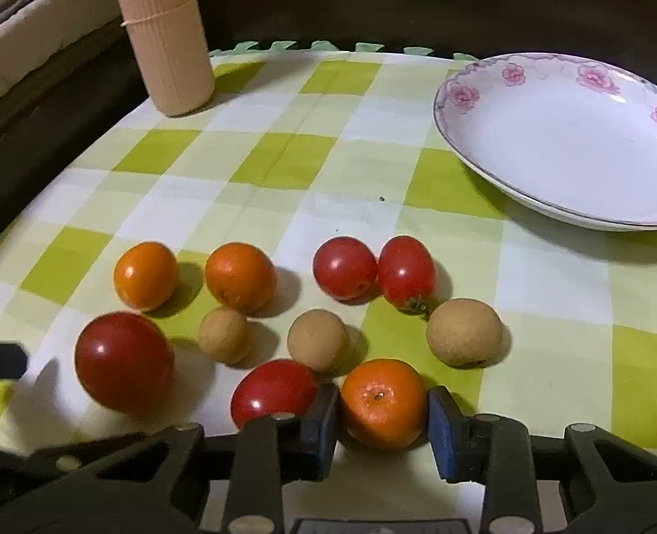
From the look of it, pixel column 213, row 295 is 7.8 inches from the camera.
Pixel column 97, row 70 sits 14.1 inches from the camera.
The nearer to the camera, of pixel column 269, row 141 and pixel column 327, row 23, is pixel column 269, row 141.
The depth at pixel column 290, row 149 is 11.2 inches.
In this image, the depth of pixel column 431, row 272 is roughly 7.1 inches.
Pixel column 291, row 111 and pixel column 431, row 272 sit about 7.7 inches from each other.
Pixel column 291, row 111 is at a depth of 12.5 inches.
Straight-line distance, pixel column 213, row 295 to pixel column 290, row 149: 5.0 inches.
